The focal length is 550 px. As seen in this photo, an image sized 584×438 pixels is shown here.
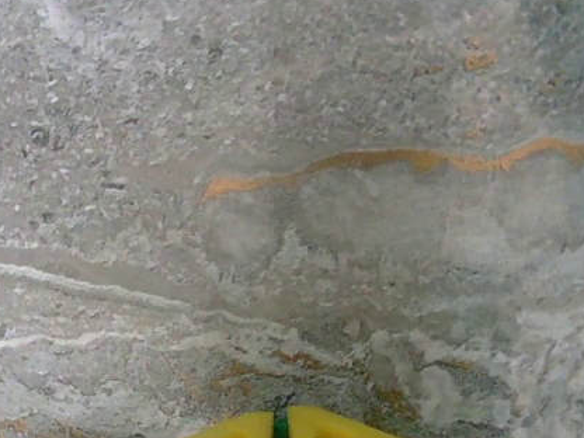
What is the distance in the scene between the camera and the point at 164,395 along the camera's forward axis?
100 mm

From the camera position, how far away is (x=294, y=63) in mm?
88

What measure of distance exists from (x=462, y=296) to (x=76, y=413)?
7.4 centimetres

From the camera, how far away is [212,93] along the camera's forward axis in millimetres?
90

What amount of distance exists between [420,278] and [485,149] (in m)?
0.023

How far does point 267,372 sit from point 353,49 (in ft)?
0.186

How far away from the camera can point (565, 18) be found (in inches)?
3.27

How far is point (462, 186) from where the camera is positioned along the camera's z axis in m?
0.088

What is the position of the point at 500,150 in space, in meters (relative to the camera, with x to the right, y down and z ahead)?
(0.033, -0.011, 0.087)

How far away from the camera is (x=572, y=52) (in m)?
0.084

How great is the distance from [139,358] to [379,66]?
0.216 ft

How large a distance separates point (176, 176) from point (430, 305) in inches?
1.89

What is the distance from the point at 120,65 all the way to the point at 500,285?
0.239 feet

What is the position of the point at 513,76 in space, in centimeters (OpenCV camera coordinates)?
(3.4, -2.2, 8.5)

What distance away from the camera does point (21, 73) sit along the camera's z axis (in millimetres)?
93

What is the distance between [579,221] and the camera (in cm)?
8.7

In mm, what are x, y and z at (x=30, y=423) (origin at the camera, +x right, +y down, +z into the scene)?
(-51, 40, 104)

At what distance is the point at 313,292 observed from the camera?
94 mm
